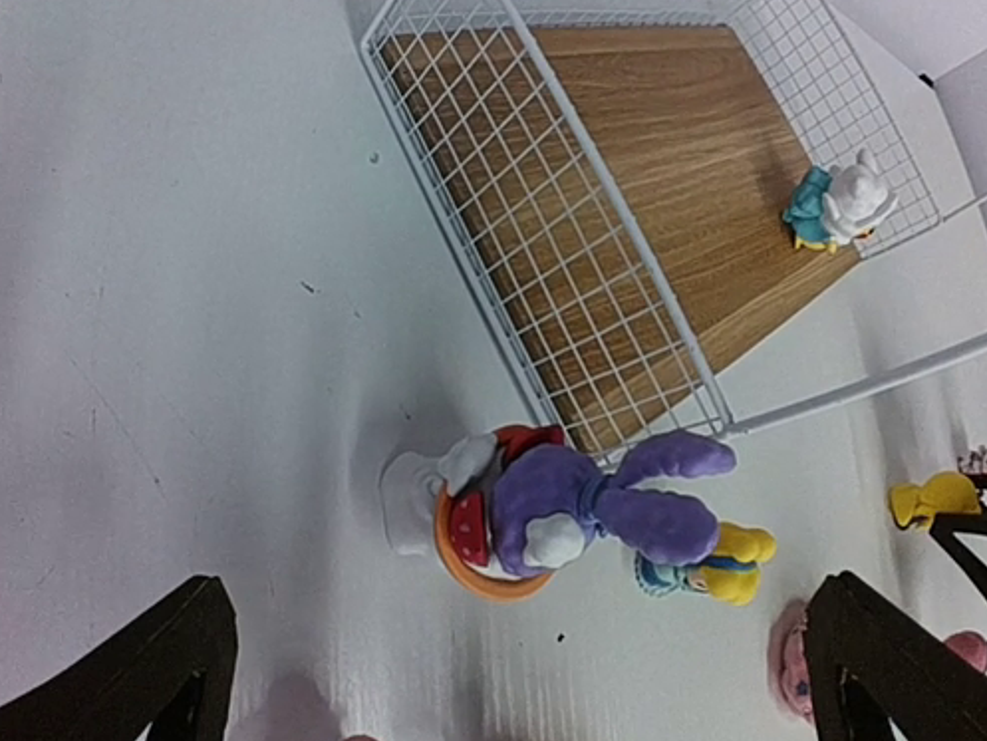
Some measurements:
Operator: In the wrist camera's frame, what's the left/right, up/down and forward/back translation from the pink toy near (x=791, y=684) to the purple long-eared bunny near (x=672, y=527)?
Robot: 9.4cm left; 13.8cm up; 12.5cm back
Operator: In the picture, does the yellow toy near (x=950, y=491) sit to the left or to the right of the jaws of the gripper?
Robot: right
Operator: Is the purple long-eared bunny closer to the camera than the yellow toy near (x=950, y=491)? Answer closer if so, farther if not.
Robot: closer
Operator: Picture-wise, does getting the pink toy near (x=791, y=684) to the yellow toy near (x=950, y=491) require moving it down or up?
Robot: up
